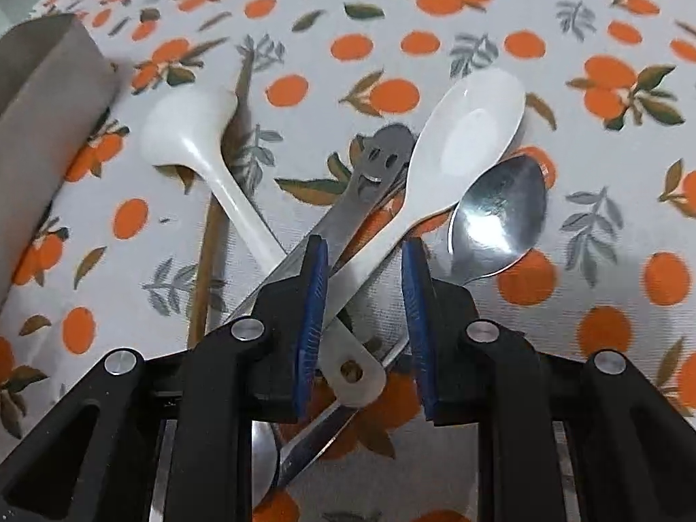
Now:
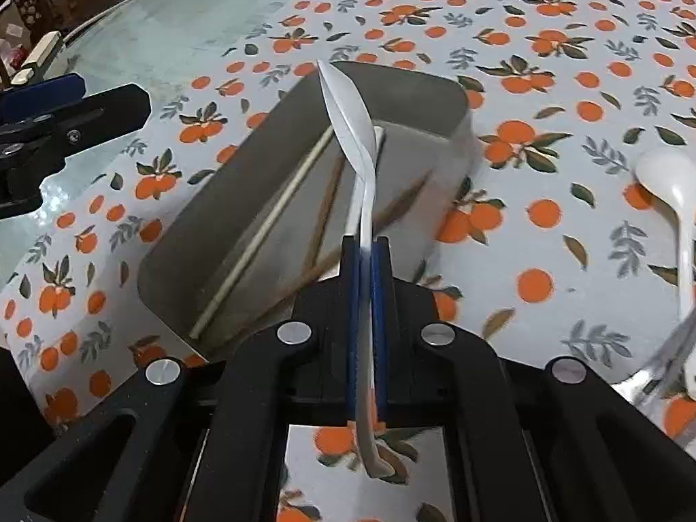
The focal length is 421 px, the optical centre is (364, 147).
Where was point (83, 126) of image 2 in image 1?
moved
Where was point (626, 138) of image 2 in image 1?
[296, 26]
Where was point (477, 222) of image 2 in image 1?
[100, 155]
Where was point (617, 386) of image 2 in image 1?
hidden
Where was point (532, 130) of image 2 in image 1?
[187, 44]
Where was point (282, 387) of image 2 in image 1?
on the gripper
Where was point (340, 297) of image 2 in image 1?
on the gripper
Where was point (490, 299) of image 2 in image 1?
[88, 237]
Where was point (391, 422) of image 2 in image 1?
on the gripper
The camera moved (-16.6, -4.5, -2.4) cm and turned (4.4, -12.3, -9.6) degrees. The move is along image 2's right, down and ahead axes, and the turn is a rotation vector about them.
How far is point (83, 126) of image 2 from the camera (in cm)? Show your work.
In image 1: it moved, so can't triangulate
Depth by eye ≈ 12.4 cm
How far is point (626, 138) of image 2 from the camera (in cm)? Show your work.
In image 1: (296, 26)
Lens distortion: too large to triangulate
Depth by eye ≈ 25.9 cm
